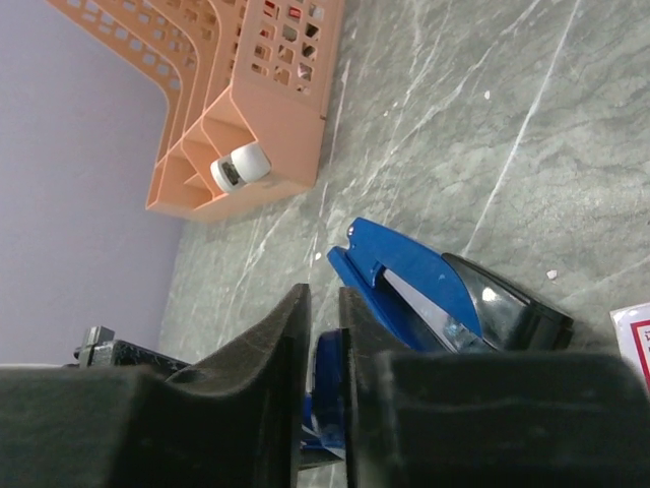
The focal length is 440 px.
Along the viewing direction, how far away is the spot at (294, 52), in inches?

15.3 inches

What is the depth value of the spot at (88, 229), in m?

0.748 meters

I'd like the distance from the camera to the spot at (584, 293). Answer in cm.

16.8 centimeters

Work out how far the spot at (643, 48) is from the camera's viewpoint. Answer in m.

0.168 meters

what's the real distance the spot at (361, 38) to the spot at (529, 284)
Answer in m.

0.275 meters

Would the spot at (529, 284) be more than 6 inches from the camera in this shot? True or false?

True

